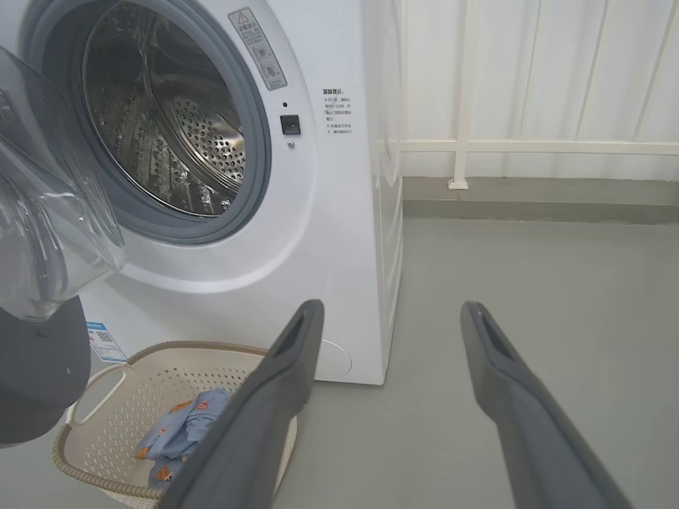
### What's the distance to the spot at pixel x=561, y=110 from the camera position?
About 996 mm.

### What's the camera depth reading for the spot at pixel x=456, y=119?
About 1074 mm.

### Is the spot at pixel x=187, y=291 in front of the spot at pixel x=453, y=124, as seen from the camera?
Yes.

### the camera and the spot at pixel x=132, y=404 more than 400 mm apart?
Yes.

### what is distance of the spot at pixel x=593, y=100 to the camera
About 957 mm.

